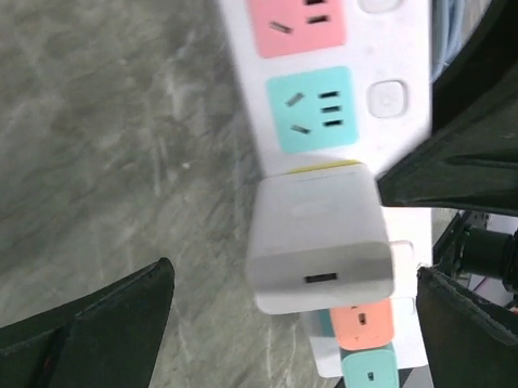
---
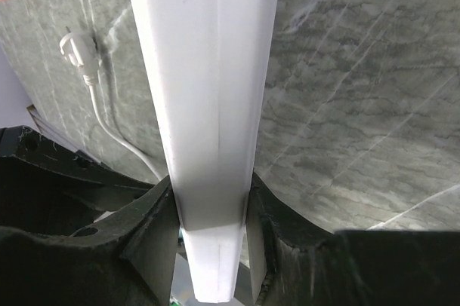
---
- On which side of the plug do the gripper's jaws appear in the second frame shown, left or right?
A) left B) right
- B)
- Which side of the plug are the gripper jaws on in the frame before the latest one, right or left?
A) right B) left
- B)
